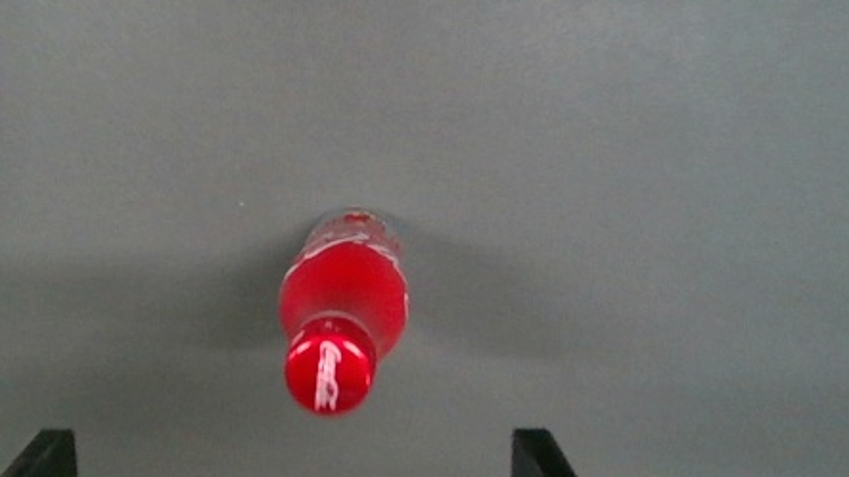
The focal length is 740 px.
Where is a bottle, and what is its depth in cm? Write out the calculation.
Position in the image: (344, 288)
Endpoints: (280, 312), (407, 312)
Apparent size = 407 - 280 = 127 px
True size: about 4.9 cm
Depth = focal length * true size / apparent size = 740 * 4.9 / 127 = 28.6 cm
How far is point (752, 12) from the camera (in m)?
0.383
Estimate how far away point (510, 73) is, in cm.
39.1
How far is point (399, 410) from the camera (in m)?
0.414
